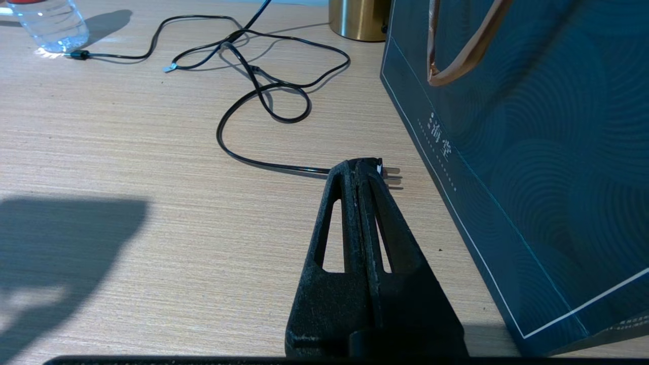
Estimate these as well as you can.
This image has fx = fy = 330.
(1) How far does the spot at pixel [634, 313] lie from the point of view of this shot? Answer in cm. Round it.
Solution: 13 centimetres
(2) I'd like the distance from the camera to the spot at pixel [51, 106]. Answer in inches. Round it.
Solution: 14 inches
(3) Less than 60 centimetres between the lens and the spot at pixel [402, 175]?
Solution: Yes
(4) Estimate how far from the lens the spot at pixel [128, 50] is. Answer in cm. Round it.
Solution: 43 centimetres
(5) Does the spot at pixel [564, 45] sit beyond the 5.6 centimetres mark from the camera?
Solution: Yes
